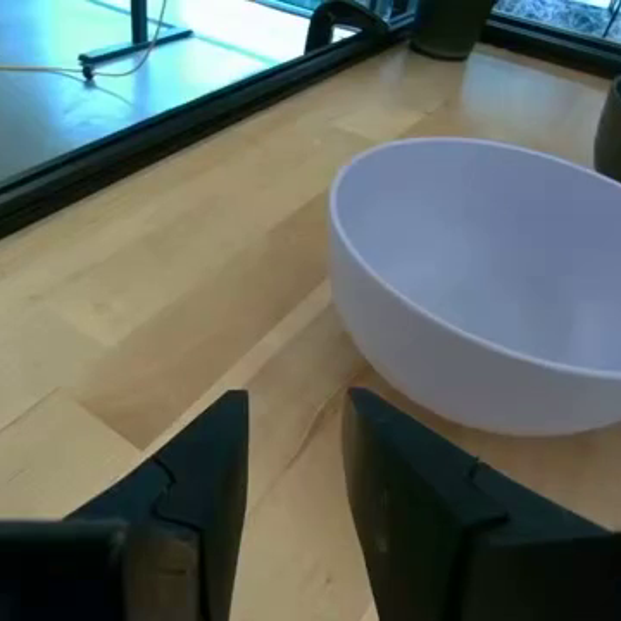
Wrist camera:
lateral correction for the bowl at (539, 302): right
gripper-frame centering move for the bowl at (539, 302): right 0.133 meters, down 0.032 meters
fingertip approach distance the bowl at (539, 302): 0.163 meters
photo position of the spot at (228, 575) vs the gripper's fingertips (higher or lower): lower
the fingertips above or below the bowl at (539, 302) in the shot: below
